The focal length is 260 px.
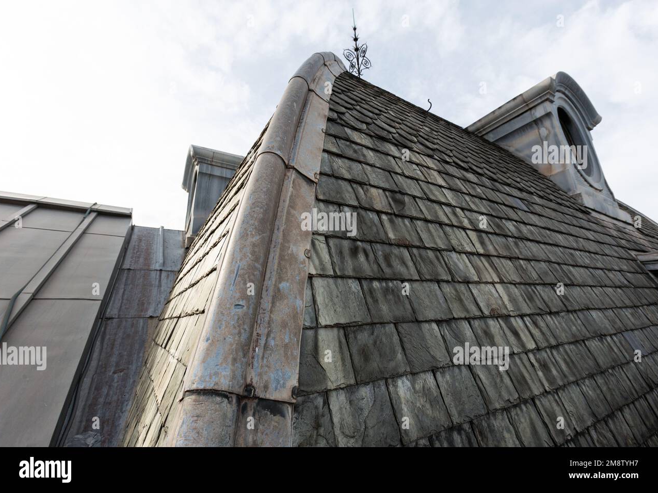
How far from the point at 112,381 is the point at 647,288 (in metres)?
8.01

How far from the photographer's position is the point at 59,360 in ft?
7.52

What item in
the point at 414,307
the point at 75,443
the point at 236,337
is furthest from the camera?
the point at 75,443

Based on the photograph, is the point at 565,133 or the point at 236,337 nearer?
the point at 236,337

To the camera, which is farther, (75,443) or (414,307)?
(75,443)

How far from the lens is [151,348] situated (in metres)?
2.70

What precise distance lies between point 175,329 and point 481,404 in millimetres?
2111

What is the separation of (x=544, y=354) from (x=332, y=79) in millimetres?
3354

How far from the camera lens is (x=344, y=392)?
117 cm

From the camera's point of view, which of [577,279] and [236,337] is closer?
[236,337]

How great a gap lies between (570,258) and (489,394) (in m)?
3.36

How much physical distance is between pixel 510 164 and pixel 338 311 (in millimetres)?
6436

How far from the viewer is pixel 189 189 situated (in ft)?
22.4

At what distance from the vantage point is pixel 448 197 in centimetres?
285

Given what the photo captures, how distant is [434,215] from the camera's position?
246 centimetres

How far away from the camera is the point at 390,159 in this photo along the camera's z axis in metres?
2.67

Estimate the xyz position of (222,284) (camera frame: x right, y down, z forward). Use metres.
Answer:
(-0.46, 0.17, 1.13)

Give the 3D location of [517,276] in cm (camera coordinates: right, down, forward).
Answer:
(191, 31, 265)

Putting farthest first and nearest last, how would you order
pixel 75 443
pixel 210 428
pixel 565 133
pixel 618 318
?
pixel 565 133 → pixel 618 318 → pixel 75 443 → pixel 210 428

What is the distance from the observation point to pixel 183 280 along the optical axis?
2906mm

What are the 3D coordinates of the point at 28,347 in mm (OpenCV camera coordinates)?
(-2622, 884, 2269)

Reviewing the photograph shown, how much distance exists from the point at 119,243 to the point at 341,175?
13.3 ft

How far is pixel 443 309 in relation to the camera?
1789mm
